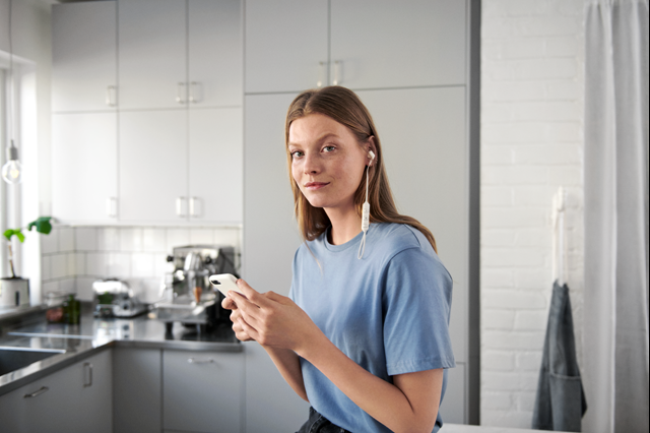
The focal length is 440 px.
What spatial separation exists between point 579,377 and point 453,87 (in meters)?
1.33

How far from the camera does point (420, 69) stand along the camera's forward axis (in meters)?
2.00

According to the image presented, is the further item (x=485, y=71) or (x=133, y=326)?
(x=133, y=326)

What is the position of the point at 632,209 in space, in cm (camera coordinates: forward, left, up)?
(188, -132, 3)

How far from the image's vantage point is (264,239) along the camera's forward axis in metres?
2.15

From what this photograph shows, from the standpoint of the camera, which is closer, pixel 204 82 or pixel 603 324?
pixel 603 324

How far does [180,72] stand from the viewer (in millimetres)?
2543

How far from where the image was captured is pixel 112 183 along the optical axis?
2625mm

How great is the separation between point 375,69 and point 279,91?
0.47 m

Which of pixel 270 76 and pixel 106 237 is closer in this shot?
pixel 270 76

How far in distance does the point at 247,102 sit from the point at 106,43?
1152 millimetres

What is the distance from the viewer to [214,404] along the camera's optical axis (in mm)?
2221

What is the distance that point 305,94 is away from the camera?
1021mm

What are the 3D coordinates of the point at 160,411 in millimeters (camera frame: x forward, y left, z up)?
(2266, 847, -1005)

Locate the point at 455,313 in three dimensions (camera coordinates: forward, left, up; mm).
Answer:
(1982, -590, -438)

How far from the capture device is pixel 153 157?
2576mm

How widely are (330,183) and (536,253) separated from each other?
1402mm

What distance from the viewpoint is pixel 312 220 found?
1.21 m

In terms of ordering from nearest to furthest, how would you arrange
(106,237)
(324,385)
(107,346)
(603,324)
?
(324,385) → (603,324) → (107,346) → (106,237)

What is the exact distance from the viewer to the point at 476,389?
82.5 inches

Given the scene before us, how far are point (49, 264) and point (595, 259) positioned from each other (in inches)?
120

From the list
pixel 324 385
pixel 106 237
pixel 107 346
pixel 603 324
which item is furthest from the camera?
pixel 106 237

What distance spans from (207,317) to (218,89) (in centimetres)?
128
